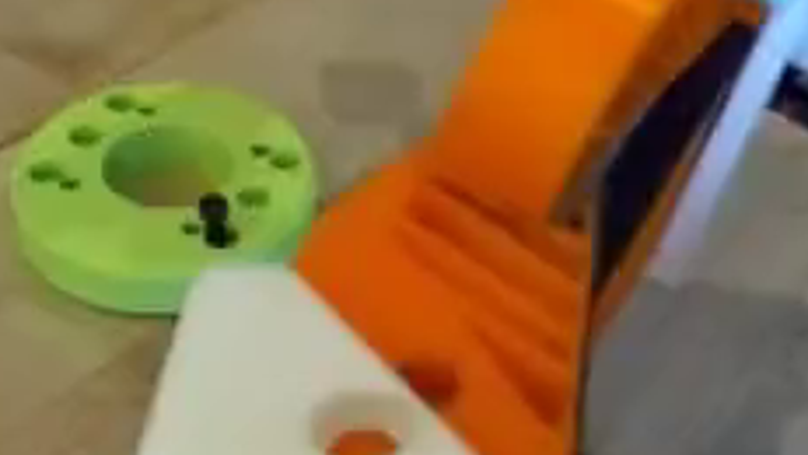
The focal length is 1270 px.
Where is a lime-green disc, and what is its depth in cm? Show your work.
Position in the image: (166, 176)
Opposite edges: (30, 254), (294, 126)
Span in the image = √((294 - 30)² + (254 - 126)²) = 293 px
Real span ≈ 8.9 cm
Distance from the camera = focal length × real span / span in the image = 1270 × 8.9 / 293 = 38.6 cm
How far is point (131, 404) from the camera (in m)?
0.338
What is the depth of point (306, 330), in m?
0.119
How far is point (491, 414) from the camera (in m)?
0.114
